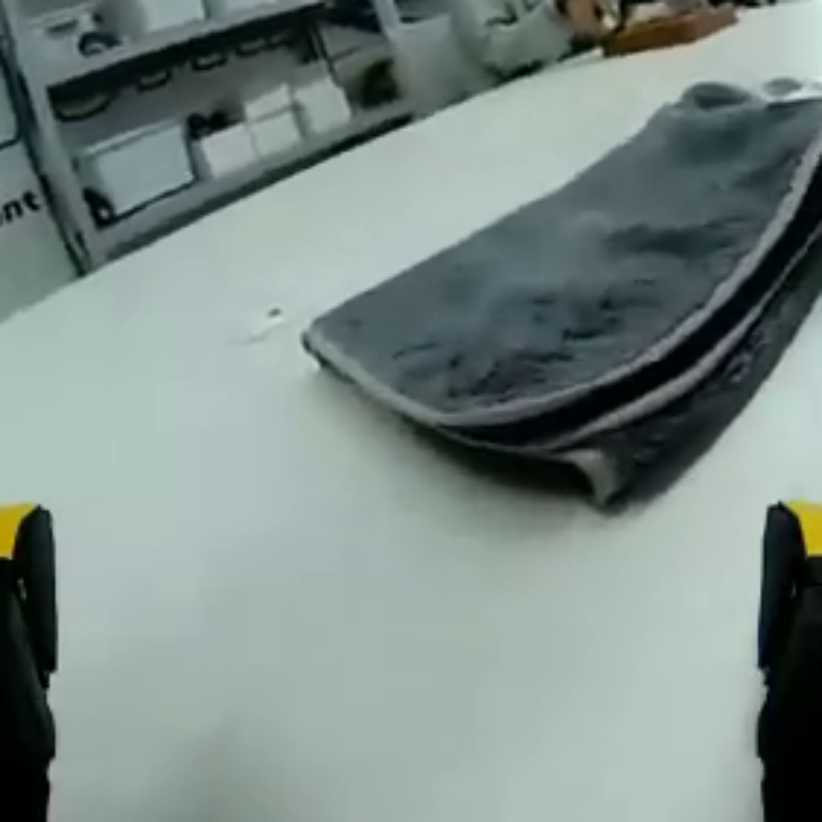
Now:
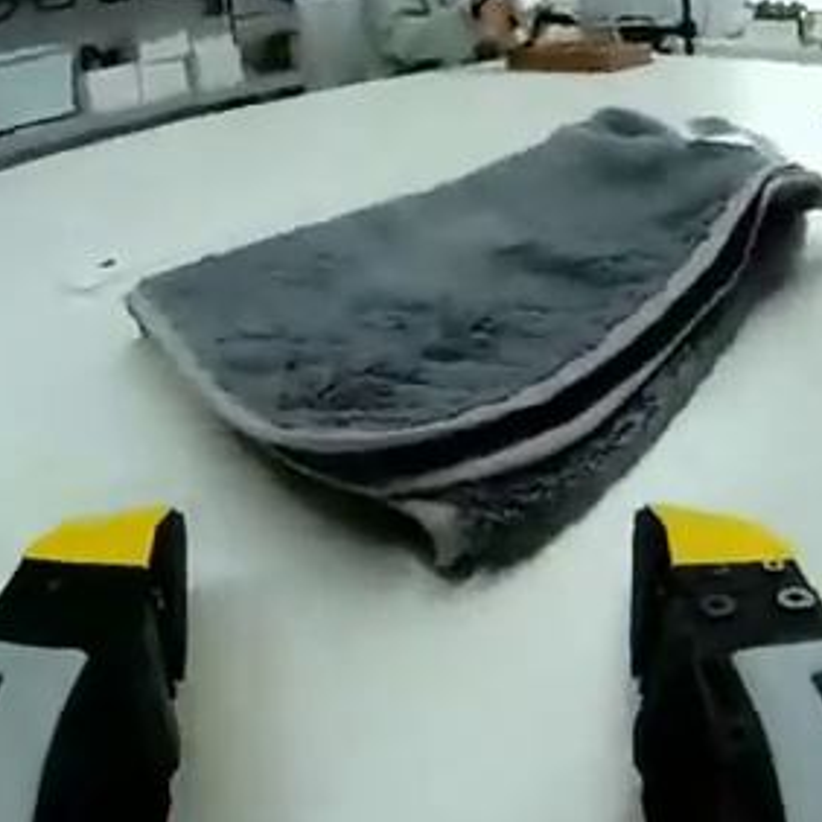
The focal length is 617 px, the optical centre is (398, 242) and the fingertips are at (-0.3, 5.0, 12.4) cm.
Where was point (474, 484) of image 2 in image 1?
[616, 431]
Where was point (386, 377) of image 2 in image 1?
[534, 359]
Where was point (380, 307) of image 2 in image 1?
[518, 304]
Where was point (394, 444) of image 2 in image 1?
[547, 409]
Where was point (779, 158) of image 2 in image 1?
out of view
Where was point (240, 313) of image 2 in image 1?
[401, 331]
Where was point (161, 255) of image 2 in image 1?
[320, 295]
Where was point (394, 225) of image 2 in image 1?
[519, 232]
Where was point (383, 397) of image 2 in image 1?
[535, 375]
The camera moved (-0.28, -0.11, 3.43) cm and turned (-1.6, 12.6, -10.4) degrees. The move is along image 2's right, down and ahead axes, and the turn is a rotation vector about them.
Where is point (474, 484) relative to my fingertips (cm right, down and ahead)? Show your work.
Same point in image 1: (616, 431)
Lens distortion: too large to triangulate
Depth by eye ≈ 12.9 cm
Right of the camera ≈ 1.7 cm
Down from the camera ≈ 5.4 cm
From the fingertips = (right, down, depth) - fingertips = (1.7, 5.4, 12.9) - (-0.3, 5.0, 12.4) = (2.0, 0.4, 0.5) cm
Between the fingers? yes
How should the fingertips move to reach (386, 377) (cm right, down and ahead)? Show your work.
Same point in image 1: (534, 359)
Lens distortion: small
With the camera's turn undone = (534, 359) rotated by (1.6, -12.6, 10.4) degrees = (375, 349)
Shift in y = 349 - 377 = -28 px
Pixels from centre = 349 - 242 = 107 px
Depth = (focal length * move down - pixels from centre * move ahead) / shift = (617 * (-0.11) - 107 * 3.43) / (-28) = (-67.87 - 367.01) / (-28) = -434.88 / (-28) = 15.5 cm
Right of the camera = (x - centre x) * depth / focal length = (386 - 398) * 15.5 / 617 = -0.3 cm
Down from the camera = (y - centre y) * depth / focal length = (377 - 242) * 15.5 / 617 = 3.4 cm
From the fingertips = (right, down, depth) - fingertips = (-0.3, 3.4, 15.5) - (-0.3, 5.0, 12.4) = (0.0, -1.6, 3.1) cm
Between the fingers? no
